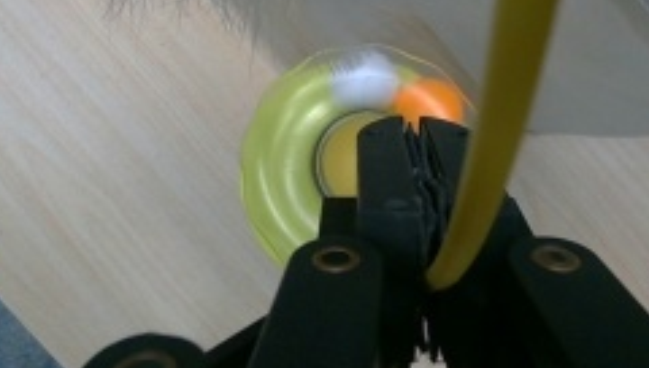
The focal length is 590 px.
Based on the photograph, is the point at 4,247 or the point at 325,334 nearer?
the point at 325,334

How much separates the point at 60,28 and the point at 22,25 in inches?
0.78

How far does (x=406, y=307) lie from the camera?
3.24 inches

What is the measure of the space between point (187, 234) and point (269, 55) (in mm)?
107

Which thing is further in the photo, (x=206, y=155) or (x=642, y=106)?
(x=206, y=155)

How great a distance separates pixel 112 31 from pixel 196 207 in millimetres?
106

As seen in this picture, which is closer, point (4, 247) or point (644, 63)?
point (644, 63)

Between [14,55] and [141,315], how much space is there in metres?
0.16

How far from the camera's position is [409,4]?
0.977 feet

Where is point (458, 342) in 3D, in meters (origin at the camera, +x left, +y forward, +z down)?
(-0.019, 0.082, 0.022)

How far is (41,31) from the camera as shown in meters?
0.32

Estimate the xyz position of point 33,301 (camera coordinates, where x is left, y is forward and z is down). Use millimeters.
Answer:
(156, 333, 63)

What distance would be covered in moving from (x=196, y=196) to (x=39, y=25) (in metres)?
0.12

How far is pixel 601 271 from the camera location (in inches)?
2.75

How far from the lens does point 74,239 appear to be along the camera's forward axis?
33.0 cm

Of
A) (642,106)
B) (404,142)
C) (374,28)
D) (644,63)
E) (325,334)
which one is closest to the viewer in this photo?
(325,334)

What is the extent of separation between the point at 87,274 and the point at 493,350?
293 mm

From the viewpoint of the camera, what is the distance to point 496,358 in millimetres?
80

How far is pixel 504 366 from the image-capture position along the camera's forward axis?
0.08 m

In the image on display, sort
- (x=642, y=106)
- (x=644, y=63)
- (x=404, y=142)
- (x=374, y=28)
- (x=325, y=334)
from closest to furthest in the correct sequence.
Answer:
(x=325, y=334), (x=404, y=142), (x=644, y=63), (x=642, y=106), (x=374, y=28)

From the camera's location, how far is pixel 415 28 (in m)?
0.31

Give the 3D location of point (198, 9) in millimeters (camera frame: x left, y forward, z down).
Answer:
(69, 319, -96)

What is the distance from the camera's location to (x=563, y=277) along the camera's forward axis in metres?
0.07
